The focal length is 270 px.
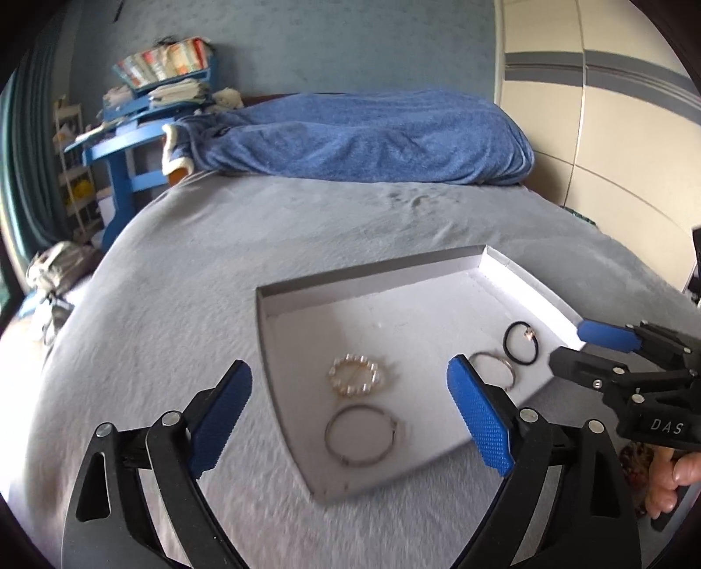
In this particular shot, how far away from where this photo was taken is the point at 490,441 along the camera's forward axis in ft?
0.225

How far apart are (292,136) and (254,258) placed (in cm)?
64.8

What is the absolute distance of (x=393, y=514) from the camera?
117 mm

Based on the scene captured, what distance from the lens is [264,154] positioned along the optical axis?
0.771 metres

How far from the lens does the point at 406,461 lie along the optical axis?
0.147 meters

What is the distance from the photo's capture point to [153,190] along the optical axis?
4.324ft

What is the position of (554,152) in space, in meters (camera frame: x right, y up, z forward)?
(1.218, 0.820, 1.107)

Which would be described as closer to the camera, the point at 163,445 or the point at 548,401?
the point at 163,445

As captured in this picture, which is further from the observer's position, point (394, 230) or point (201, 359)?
point (394, 230)

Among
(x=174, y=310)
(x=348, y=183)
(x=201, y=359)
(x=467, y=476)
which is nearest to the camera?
(x=467, y=476)

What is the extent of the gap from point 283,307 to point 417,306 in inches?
5.39

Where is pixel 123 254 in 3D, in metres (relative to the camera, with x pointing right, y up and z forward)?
(-0.385, 0.059, 0.333)

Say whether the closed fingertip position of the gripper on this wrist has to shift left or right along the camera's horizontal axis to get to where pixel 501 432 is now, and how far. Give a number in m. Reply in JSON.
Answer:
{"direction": "right", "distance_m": 0.046}

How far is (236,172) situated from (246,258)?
0.588 meters

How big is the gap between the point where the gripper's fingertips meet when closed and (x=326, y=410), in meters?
0.072

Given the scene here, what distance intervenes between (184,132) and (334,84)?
1.051 meters

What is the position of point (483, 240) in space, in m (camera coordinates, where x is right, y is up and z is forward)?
(0.240, 0.089, 0.442)

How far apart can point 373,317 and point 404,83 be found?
5.710 ft

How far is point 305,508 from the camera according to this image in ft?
0.391

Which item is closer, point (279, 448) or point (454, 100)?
point (279, 448)

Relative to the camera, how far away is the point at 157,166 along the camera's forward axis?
1.293 m

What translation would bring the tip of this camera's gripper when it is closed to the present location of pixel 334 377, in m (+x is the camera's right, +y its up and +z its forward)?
(-0.012, -0.033, 0.069)

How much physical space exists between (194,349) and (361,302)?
6.82 inches

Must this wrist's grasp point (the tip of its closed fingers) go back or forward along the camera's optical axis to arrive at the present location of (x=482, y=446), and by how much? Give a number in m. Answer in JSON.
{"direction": "back", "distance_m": 0.057}

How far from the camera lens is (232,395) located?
0.090 meters

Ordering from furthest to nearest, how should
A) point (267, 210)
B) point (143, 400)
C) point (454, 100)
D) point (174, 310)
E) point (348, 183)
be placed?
1. point (454, 100)
2. point (348, 183)
3. point (267, 210)
4. point (174, 310)
5. point (143, 400)

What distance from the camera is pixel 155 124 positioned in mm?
823
